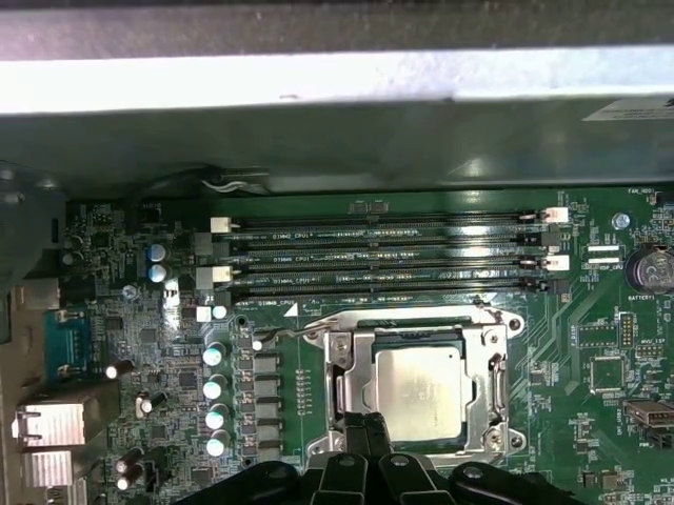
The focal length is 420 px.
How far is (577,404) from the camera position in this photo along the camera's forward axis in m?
0.196

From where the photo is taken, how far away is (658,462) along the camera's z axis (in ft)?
0.649

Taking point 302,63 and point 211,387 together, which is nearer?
point 302,63

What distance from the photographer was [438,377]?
18.5 cm

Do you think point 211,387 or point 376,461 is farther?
point 211,387

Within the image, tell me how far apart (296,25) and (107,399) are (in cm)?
18.8

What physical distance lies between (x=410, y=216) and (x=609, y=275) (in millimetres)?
99

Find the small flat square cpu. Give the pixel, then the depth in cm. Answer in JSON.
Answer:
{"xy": [421, 392], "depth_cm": 18.5}

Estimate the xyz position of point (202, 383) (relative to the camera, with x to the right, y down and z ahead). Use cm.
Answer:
(-6.2, 5.8, 19.1)

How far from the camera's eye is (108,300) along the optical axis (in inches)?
7.43

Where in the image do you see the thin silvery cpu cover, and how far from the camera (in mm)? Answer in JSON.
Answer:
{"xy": [347, 382], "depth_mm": 185}

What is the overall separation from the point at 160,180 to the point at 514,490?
14.0cm

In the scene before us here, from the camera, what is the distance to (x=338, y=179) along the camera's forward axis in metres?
0.165

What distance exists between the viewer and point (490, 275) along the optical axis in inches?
7.52

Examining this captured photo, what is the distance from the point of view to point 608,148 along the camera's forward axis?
123mm

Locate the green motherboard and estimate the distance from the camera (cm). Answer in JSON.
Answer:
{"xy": [590, 317], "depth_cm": 19.5}

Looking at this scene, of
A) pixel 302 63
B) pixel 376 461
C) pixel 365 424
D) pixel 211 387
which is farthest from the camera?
pixel 211 387

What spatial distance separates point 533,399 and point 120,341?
0.194 metres

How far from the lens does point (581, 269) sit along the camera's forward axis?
194 millimetres

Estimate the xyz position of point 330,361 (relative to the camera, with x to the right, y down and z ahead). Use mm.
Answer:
(-3, 47, 187)
